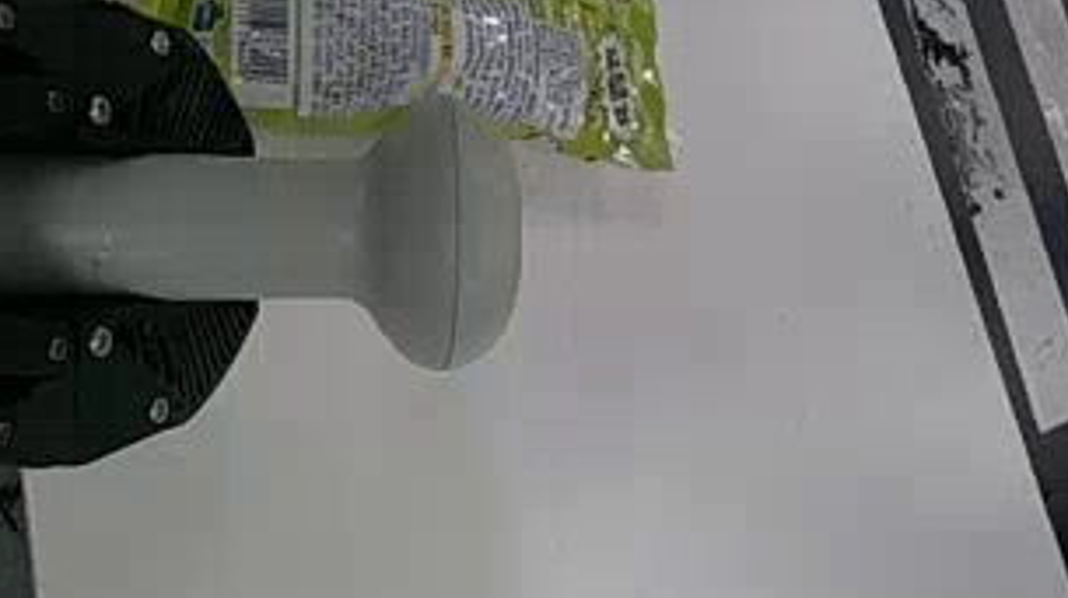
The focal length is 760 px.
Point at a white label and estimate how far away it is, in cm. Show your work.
Pixel: (264, 5)
Opposite edges: (232, 31), (292, 31)
Span in the image = 292 − 232 = 60 px
True span ≈ 2.0 cm
Distance from the camera = focal length × true span ÷ span in the image = 760 × 2.0 ÷ 60 = 25.3 cm
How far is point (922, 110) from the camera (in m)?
2.17
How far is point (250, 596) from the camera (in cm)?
25.1
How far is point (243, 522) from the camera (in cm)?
25.6
